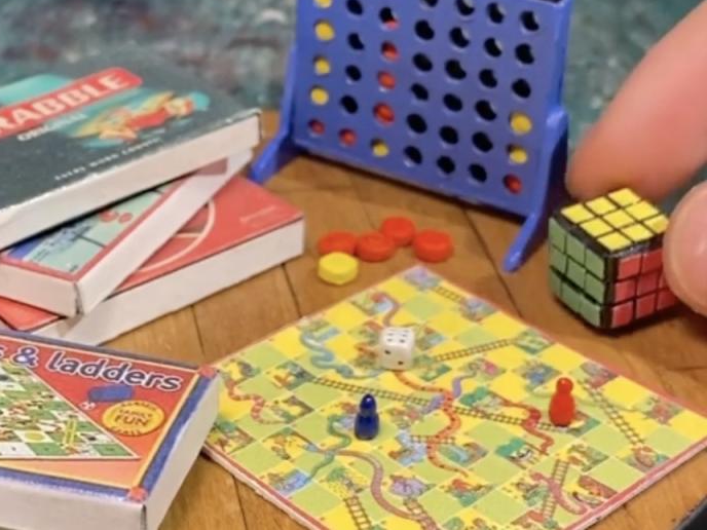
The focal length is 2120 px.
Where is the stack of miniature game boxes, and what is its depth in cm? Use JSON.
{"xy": [72, 199], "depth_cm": 18.9}
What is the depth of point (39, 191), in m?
0.188
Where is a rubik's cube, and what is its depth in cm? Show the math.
Position in the image: (609, 259)
Opposite edges: (596, 198), (624, 326)
Span in pixels = √((624 - 596)² + (326 - 198)²) = 131 px
True span ≈ 1.1 cm
Depth = focal length × true span / span in pixels = 2120 × 1.1 / 131 = 17.8 cm
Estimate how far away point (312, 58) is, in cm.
21.1
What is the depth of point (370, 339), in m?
0.187
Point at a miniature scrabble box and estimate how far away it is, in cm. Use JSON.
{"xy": [47, 149], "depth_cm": 19.5}
